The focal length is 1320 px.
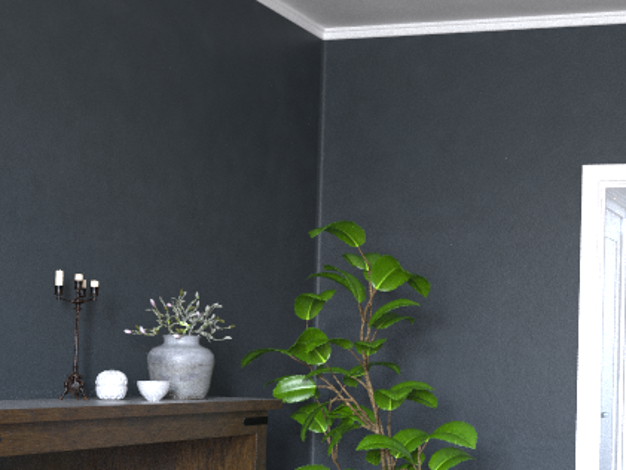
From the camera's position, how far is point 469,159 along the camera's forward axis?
6398 millimetres

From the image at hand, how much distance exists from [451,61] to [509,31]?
1.05 feet

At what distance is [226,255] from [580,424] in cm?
180

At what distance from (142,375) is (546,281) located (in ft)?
6.72

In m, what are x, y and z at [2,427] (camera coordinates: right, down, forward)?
(-0.85, 0.53, 3.72)

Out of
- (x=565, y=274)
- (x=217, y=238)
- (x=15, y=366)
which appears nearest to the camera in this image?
(x=15, y=366)

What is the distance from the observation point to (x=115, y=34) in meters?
5.05

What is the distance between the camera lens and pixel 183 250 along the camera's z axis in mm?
5479

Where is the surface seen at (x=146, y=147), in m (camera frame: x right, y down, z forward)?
(-0.64, -0.33, 5.24)

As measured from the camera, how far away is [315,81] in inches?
264

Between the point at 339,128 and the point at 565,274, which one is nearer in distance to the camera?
the point at 565,274

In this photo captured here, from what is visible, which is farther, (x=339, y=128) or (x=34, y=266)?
(x=339, y=128)

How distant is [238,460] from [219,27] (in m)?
1.87

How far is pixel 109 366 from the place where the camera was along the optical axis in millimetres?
4971

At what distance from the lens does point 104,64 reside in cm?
499

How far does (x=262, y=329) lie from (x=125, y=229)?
122 centimetres

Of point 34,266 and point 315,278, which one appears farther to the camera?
point 315,278

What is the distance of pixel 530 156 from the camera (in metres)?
6.27

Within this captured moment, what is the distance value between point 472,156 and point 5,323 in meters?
2.73

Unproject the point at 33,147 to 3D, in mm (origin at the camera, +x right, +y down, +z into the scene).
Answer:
(-929, -287, 4589)

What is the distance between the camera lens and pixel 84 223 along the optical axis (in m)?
4.85

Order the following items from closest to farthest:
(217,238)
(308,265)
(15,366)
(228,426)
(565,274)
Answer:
(15,366) < (228,426) < (217,238) < (565,274) < (308,265)

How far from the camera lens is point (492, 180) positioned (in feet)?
20.8
